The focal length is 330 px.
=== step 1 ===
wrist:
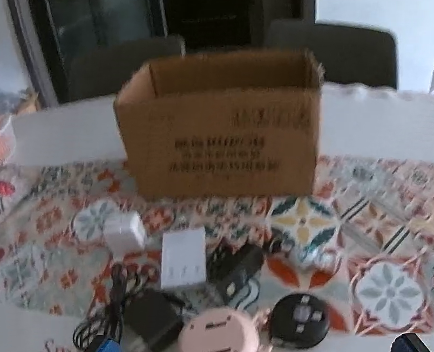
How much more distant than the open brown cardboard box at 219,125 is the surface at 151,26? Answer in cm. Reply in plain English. by 123.4 cm
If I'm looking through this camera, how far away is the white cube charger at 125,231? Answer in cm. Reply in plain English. Maybe 36.0 cm.
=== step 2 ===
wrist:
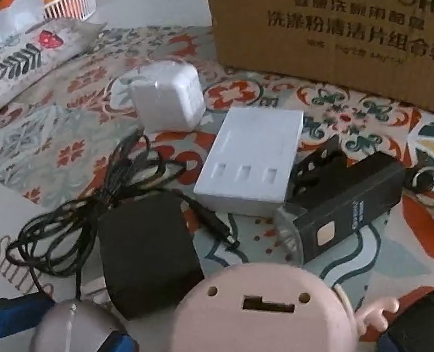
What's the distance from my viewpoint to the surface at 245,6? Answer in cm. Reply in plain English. Around 23.2 cm.
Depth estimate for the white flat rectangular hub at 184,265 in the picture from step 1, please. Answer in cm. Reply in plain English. Approximately 34.0 cm.
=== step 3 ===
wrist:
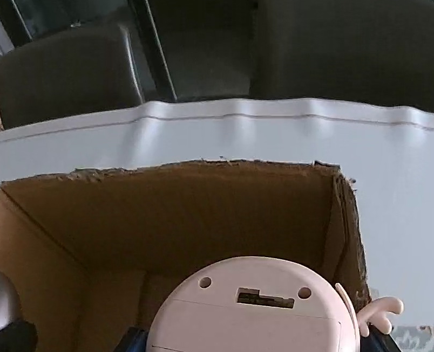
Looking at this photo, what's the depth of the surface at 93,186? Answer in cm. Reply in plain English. Somewhere near 18.9 cm.
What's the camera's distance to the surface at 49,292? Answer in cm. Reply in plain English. Maybe 25.1 cm.
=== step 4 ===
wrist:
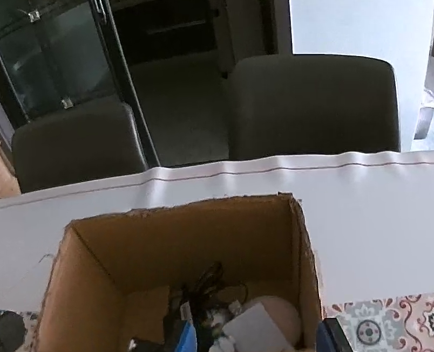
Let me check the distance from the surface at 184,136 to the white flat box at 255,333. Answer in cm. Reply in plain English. Around 188.5 cm.
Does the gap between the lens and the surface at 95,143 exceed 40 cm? Yes.
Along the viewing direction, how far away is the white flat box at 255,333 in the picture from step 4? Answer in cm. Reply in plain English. The depth is 29.4 cm.
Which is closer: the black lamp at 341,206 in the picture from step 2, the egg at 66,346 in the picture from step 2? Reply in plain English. The egg, it seems.
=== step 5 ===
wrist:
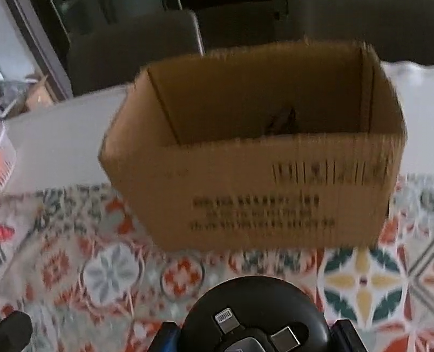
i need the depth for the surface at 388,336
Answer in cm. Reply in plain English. The camera is 23.9 cm from the surface at 388,336.
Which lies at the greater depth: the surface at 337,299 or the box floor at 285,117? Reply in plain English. The box floor at 285,117.
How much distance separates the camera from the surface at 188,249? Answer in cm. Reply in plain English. Somewhere near 35.1 cm.
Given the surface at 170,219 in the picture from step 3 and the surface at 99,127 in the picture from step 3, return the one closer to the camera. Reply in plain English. The surface at 170,219 in the picture from step 3, it seems.
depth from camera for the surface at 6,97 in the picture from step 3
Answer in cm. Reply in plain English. That's 59.0 cm.
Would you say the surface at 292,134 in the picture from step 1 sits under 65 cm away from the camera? Yes.
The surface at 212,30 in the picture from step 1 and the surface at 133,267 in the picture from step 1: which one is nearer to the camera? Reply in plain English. The surface at 133,267 in the picture from step 1, by the look of it.
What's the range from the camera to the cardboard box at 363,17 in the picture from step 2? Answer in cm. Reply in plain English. 19.2 cm, roughly.
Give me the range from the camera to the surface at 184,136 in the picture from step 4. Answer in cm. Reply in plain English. It's 211.8 cm away.
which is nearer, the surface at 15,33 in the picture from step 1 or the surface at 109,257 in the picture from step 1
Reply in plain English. The surface at 109,257 in the picture from step 1 is nearer the lens.
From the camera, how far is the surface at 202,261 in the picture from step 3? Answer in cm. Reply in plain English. That's 24.9 cm.
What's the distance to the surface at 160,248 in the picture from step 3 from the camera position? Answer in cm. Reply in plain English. Estimated at 24.4 cm.
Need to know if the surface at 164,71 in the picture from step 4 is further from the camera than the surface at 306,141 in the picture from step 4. Yes.
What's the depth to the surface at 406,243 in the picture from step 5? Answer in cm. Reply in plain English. Roughly 29.8 cm from the viewpoint.
